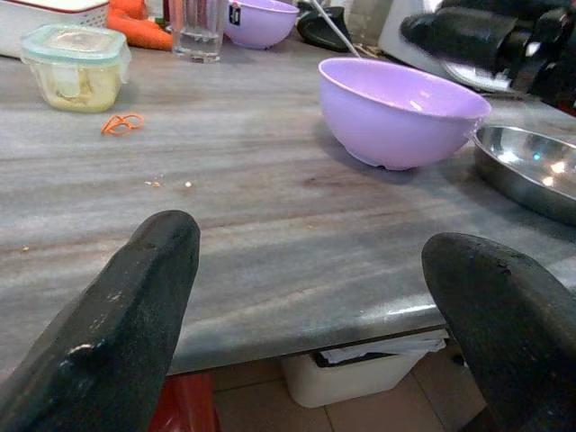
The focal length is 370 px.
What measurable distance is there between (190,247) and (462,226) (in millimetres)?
211

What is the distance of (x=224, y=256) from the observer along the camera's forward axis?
18.6cm

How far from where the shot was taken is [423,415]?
2.981 ft

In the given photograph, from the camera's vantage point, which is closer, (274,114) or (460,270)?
(460,270)

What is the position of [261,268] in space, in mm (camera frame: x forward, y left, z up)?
(184, 15, -26)

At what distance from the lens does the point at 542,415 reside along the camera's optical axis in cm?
6.3

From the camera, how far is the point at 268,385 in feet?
2.96

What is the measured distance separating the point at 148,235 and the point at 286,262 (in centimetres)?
11.4

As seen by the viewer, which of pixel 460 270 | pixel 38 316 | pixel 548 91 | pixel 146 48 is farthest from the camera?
pixel 146 48

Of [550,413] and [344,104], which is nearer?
[550,413]

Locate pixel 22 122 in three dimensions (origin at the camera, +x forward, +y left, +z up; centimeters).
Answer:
(25.9, 19.1, 6.7)

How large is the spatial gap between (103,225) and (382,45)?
2.316 feet

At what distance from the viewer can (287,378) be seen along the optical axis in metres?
0.84

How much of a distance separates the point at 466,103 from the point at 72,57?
0.31m

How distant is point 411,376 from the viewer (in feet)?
3.25

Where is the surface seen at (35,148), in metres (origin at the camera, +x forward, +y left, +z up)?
(0.236, 0.167, 0.045)

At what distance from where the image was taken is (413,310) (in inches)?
7.19

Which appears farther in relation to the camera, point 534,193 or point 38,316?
point 534,193

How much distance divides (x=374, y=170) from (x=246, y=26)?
36.9 cm

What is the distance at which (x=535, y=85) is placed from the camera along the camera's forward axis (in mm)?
182

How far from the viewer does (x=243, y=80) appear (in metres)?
0.43

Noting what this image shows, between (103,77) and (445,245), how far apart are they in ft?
0.93

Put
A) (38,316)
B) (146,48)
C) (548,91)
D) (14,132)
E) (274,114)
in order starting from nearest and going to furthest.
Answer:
(38,316) < (548,91) < (14,132) < (274,114) < (146,48)
